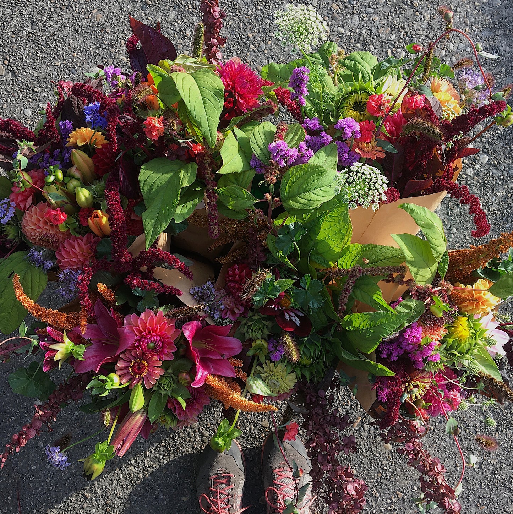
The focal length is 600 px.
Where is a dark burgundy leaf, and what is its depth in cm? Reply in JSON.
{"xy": [149, 47], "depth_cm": 92.1}
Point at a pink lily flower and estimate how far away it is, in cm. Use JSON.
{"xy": [104, 340], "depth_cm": 90.8}
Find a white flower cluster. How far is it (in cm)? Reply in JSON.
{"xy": [300, 27], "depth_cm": 98.4}
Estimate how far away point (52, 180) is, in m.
0.88
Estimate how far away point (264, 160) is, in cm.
86.7
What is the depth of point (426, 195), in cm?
93.2
